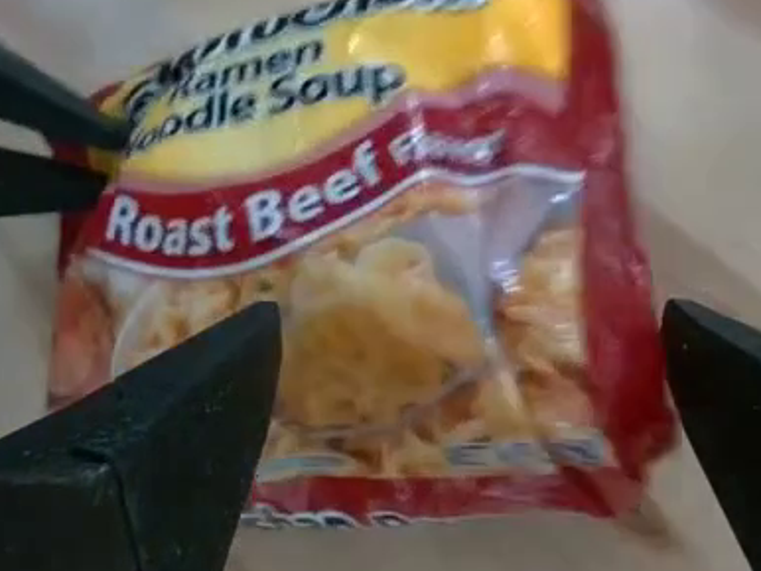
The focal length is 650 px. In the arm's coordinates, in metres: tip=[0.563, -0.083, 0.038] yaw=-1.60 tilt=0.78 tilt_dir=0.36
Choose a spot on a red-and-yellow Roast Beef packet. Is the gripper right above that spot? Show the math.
Red-and-yellow Roast Beef packet: pixel (371, 251)
Going straight down, the gripper lands at: (486, 339)
Offset right in the image ~ -0.016 m
Offset up in the image ~ 0.014 m
Image right, in the arm's axes = (cos(yaw), sin(yaw)) = (cos(-1.60), sin(-1.60)) = (-0.029, -1.000)
Image up, in the arm's axes = (-sin(yaw), cos(yaw)) = (1.000, -0.029)
Move = offset right * image right + offset up * image up = -0.016 * (-0.029, -1.000) + 0.014 * (1.000, -0.029) = (0.014, 0.016) m
Goal = tip + move = (0.563, -0.083) + (0.014, 0.016) = (0.577, -0.067) m
Distance to move = sqrt(0.014**2 + 0.016**2) = 0.021 m
Lined up (within 0.02 m)? 0.021 >= 0.02, so no
